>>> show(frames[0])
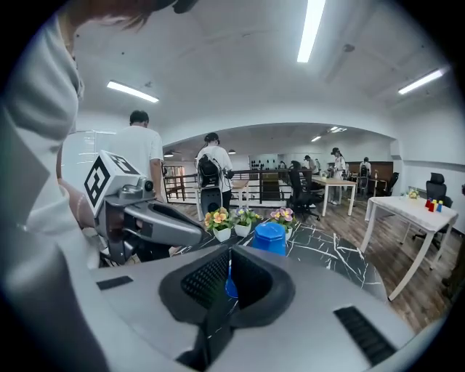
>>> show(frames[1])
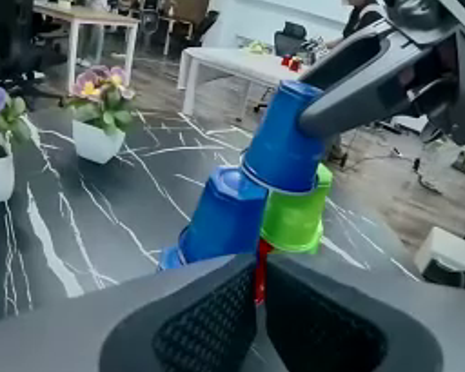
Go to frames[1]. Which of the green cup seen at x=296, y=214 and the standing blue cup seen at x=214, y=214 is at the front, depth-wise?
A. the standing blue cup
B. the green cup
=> A.
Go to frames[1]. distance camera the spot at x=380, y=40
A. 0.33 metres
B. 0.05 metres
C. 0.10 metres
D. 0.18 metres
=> D.
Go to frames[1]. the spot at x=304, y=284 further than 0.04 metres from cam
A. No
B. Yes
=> B.
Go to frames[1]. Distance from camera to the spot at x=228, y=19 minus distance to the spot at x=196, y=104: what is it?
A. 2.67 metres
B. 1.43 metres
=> B.
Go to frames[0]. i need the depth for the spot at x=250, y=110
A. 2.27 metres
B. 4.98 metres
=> A.
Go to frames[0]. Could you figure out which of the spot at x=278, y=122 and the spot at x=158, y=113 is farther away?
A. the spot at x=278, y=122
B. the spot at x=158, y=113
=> B.
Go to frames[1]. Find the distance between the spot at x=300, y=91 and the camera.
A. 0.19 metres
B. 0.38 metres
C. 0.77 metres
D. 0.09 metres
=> A.
